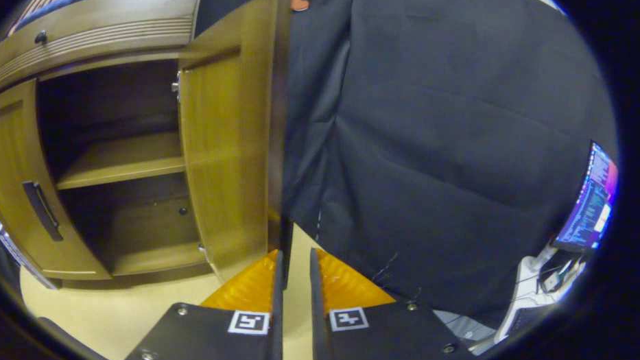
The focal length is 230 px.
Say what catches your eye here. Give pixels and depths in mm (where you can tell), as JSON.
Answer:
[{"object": "lit monitor", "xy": [589, 197]}, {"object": "shelf", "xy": [123, 160], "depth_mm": 295}]

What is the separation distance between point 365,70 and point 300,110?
31.7cm

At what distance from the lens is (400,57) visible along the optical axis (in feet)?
2.03

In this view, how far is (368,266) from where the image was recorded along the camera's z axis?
104.7 cm

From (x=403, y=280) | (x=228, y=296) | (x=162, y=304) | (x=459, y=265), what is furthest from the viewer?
(x=403, y=280)

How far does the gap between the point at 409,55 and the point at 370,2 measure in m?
0.33

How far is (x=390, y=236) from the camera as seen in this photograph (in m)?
0.89

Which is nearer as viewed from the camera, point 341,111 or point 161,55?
point 161,55

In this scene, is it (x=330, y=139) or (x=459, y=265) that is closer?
(x=459, y=265)

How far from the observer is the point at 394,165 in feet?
2.62

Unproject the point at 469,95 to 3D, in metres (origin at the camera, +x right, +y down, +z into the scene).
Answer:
(0.472, -0.272, 0.512)

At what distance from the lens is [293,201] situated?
1.10 metres

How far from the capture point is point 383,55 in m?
0.66

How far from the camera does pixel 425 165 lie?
705 mm

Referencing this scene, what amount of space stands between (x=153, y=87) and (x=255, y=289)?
0.67 meters

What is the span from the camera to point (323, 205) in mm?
1198

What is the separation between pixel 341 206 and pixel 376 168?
333 mm

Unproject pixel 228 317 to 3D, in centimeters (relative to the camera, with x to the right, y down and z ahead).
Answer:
(-3.2, 6.2, 6.3)
